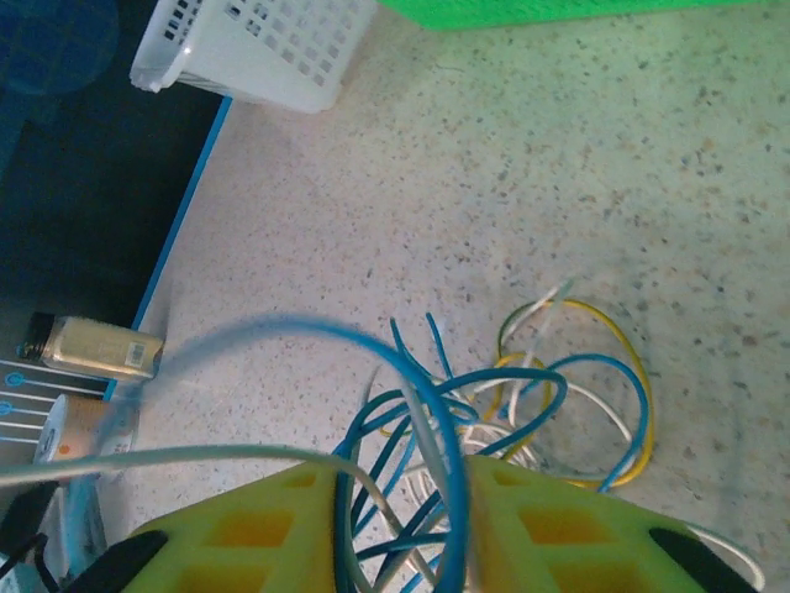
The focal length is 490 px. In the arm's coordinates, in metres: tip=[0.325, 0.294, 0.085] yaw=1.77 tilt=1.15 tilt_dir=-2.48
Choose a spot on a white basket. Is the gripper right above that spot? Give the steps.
White basket: pixel (284, 52)
Where the gripper would land: (584, 506)
Gap right in the image ≈ -0.114 m
Gap up in the image ≈ 0.266 m
Image right, in the arm's axes = (cos(yaw), sin(yaw)) = (cos(1.77), sin(1.77)) = (-0.198, 0.980)
Image up, in the arm's axes = (-sin(yaw), cos(yaw)) = (-0.980, -0.198)
Move = gap right × image right + gap up × image up = -0.114 × (-0.198, 0.980) + 0.266 × (-0.980, -0.198) = (-0.238, -0.164) m
Target = tip + move = (0.325, 0.294) + (-0.238, -0.164) = (0.087, 0.130) m
Distance to move = √((-0.238)² + (-0.164)²) = 0.289 m
Lined up (within 0.02 m)? 0.289 ≥ 0.02, so no
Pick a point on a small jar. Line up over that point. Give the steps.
Small jar: pixel (78, 345)
Where the gripper would land: (584, 506)
Gap right in the image ≈ -0.393 m
Gap up in the image ≈ 0.151 m
Image right, in the arm's axes = (cos(yaw), sin(yaw)) = (cos(1.77), sin(1.77)) = (-0.198, 0.980)
Image up, in the arm's axes = (-sin(yaw), cos(yaw)) = (-0.980, -0.198)
Move = gap right × image right + gap up × image up = -0.393 × (-0.198, 0.980) + 0.151 × (-0.980, -0.198) = (-0.070, -0.415) m
Target = tip + move = (0.325, 0.294) + (-0.070, -0.415) = (0.255, -0.121) m
Distance to move = √((-0.070)² + (-0.415)²) = 0.421 m
Lined up before the move (within 0.02 m)? 0.421 ≥ 0.02, so no
